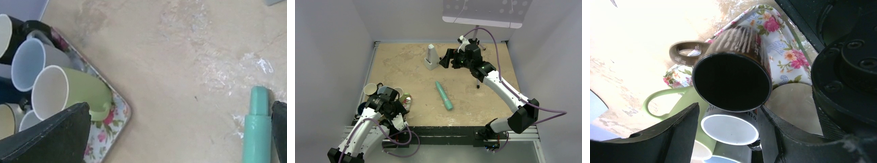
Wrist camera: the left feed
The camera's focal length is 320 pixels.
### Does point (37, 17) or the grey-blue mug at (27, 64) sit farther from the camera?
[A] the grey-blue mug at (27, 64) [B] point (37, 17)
[B] point (37, 17)

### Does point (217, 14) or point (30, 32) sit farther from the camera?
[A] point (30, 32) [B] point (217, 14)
[A] point (30, 32)

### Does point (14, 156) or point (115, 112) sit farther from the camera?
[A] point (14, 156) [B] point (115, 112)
[B] point (115, 112)

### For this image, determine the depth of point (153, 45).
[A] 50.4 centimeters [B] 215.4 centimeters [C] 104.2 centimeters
[A] 50.4 centimeters

